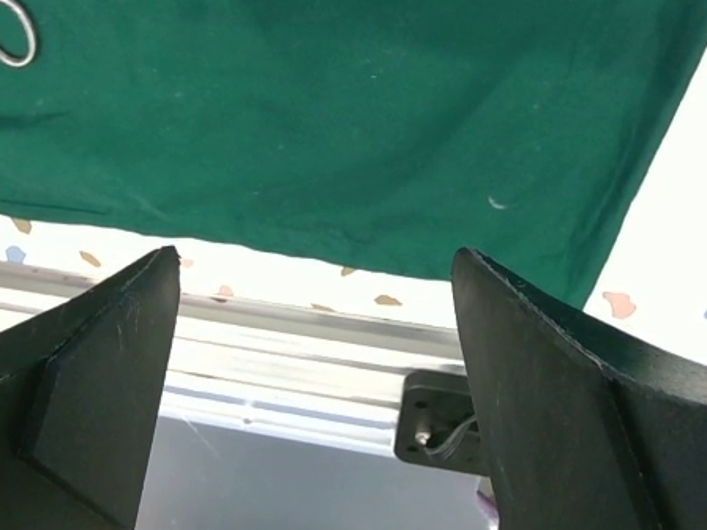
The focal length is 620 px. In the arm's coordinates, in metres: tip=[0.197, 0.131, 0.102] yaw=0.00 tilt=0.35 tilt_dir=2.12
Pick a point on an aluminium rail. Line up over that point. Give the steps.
Aluminium rail: at (278, 350)
Where the gripper would land: (365, 96)
Error right in the picture ≈ -0.042 m
Error up in the picture ≈ -0.155 m
Picture right, in the arm's axes = (cos(yaw), sin(yaw)) = (cos(0.00), sin(0.00)) = (1.000, 0.000)
Picture up, in the arm's axes = (-sin(yaw), cos(yaw)) = (0.000, 1.000)
Move = error right × picture right + error up × picture up = -0.042 × (1.000, 0.000) + (-0.155) × (0.000, 1.000) = (-0.042, -0.155) m
New position = tip + move = (0.197, 0.131) + (-0.042, -0.155) = (0.155, -0.024) m
Length of the move = √((-0.042)² + (-0.155)²) = 0.161 m
Lined up already (within 0.02 m)? 0.161 ≥ 0.02, so no
